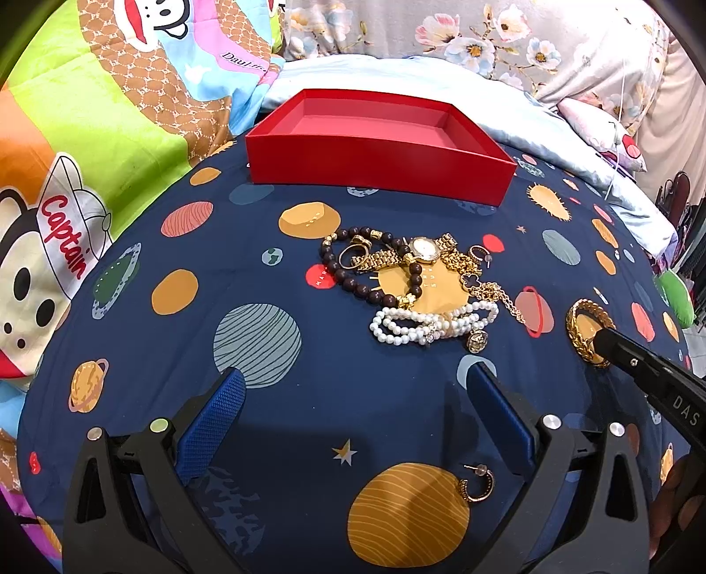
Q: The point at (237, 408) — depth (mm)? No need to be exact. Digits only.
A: 99
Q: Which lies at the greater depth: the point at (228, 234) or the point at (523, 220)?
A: point at (523, 220)
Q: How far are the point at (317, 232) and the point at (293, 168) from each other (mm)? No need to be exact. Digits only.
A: 75
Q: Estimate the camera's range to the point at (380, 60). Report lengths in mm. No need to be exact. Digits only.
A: 802
